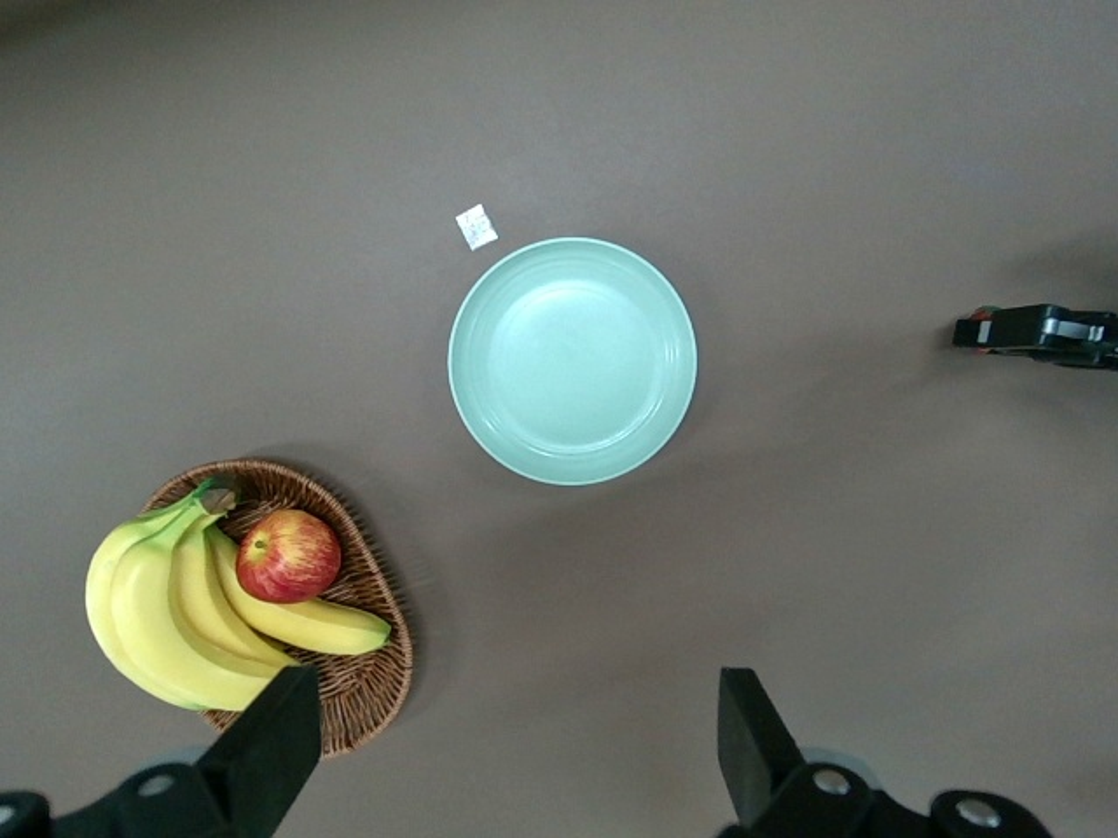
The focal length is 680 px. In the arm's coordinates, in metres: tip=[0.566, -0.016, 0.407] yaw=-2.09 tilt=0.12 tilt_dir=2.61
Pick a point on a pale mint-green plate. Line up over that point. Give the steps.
Pale mint-green plate: pixel (572, 362)
Going straight down, the gripper lands at: (552, 399)
Error right in the image ≈ 0.016 m
Error up in the image ≈ 0.030 m
Image right, in the arm's axes = (cos(yaw), sin(yaw)) = (cos(-2.09), sin(-2.09)) = (-0.496, -0.868)
Image up, in the arm's axes = (-sin(yaw), cos(yaw)) = (0.868, -0.496)
Move = error right · image right + error up · image up = 0.016 · (-0.496, -0.868) + 0.030 · (0.868, -0.496) = (0.018, -0.029) m
Target = tip + move = (0.566, -0.016) + (0.018, -0.029) = (0.584, -0.045) m
Distance to move = √(0.018² + (-0.029)²) = 0.034 m
Lined up before moving (within 0.02 m)? 0.034 ≥ 0.02, so no
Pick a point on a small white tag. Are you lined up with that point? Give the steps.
Small white tag: pixel (476, 226)
Going straight down, the gripper lands at: (552, 399)
Error right in the image ≈ -0.058 m
Error up in the image ≈ 0.140 m
Image right, in the arm's axes = (cos(yaw), sin(yaw)) = (cos(-2.09), sin(-2.09)) = (-0.496, -0.868)
Image up, in the arm's axes = (-sin(yaw), cos(yaw)) = (0.868, -0.496)
Move = error right · image right + error up · image up = -0.058 · (-0.496, -0.868) + 0.140 · (0.868, -0.496) = (0.150, -0.019) m
Target = tip + move = (0.566, -0.016) + (0.150, -0.019) = (0.716, -0.035) m
Distance to move = √(0.150² + (-0.019)²) = 0.151 m
Lined up (within 0.02 m)? 0.151 ≥ 0.02, so no
